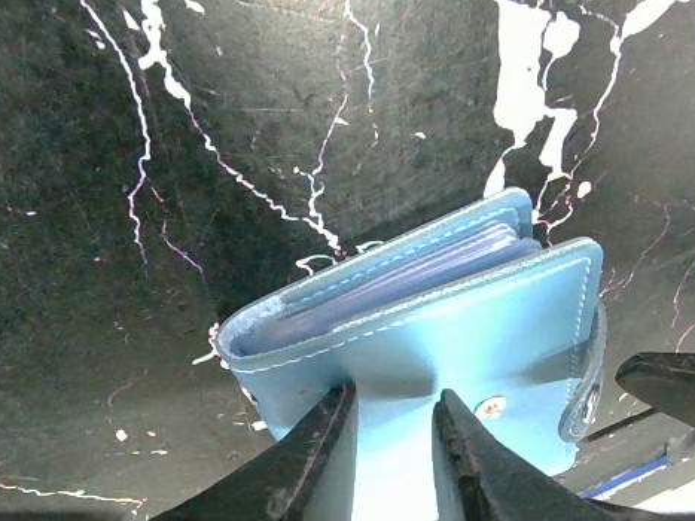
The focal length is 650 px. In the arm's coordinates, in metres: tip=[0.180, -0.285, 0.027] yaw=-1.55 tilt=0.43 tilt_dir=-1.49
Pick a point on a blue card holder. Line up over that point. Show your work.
Blue card holder: pixel (460, 310)
Where the gripper would land: (388, 389)
Error right in the image: about 0.014 m
Error up in the image: about 0.026 m
Image right, in the arm's axes = (cos(yaw), sin(yaw)) = (cos(-1.55), sin(-1.55)) = (0.021, -1.000)
Image up, in the arm's axes = (-sin(yaw), cos(yaw)) = (1.000, 0.021)
Move = error right * image right + error up * image up = 0.014 * (0.021, -1.000) + 0.026 * (1.000, 0.021) = (0.026, -0.013) m
Goal = tip + move = (0.180, -0.285) + (0.026, -0.013) = (0.206, -0.298) m
Distance to move = sqrt(0.026^2 + (-0.013)^2) = 0.029 m
Lined up before moving (within 0.02 m)? 0.029 >= 0.02, so no
